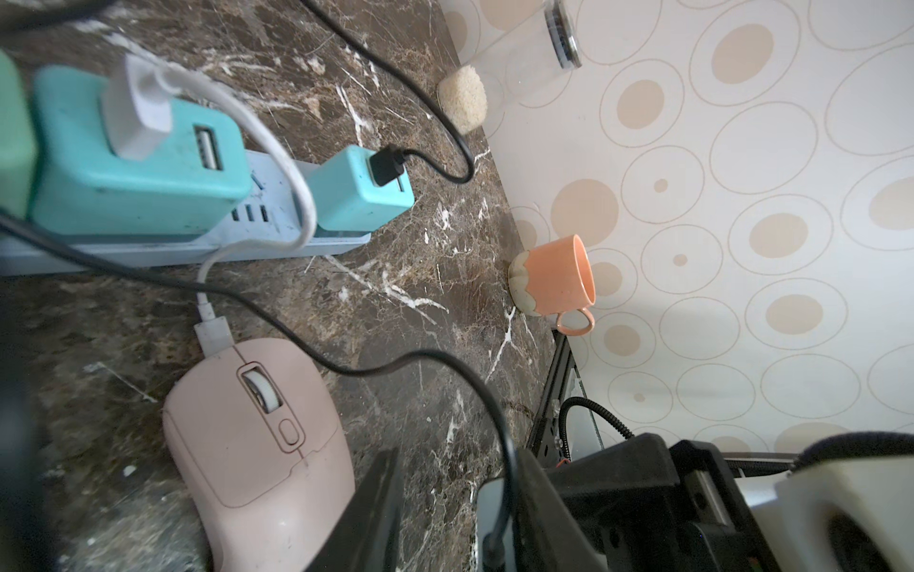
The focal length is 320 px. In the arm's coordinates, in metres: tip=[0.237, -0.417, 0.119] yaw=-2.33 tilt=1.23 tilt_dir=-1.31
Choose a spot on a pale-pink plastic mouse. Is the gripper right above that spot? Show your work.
Pale-pink plastic mouse: at (258, 437)
Where the gripper would land: (310, 465)
Gap right in the picture: about -0.021 m
Gap up in the picture: about 0.009 m
Picture right, in the arm's axes = (cos(yaw), sin(yaw)) = (cos(-2.33), sin(-2.33)) = (-0.688, -0.725)
Picture up, in the arm's axes = (-sin(yaw), cos(yaw)) = (0.725, -0.688)
Move = gap right * picture right + gap up * picture up = -0.021 * (-0.688, -0.725) + 0.009 * (0.725, -0.688) = (0.021, 0.009) m
Target = tip + move = (0.237, -0.417) + (0.021, 0.009) = (0.258, -0.408) m
Length of the move = sqrt(0.021^2 + 0.009^2) = 0.023 m
Lined up (within 0.02 m)? 0.023 >= 0.02, so no
